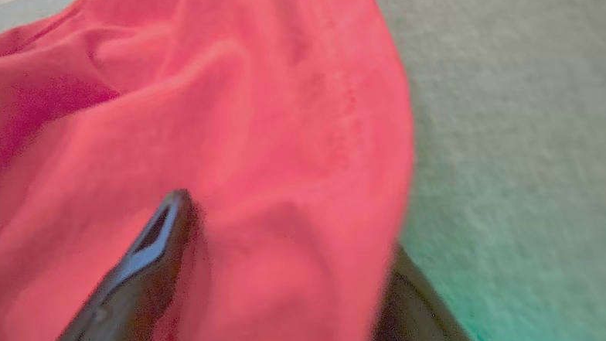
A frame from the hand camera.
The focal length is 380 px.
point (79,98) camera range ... 125 millimetres
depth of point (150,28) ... 145 millimetres
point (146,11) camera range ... 146 millimetres
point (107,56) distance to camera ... 138 millimetres
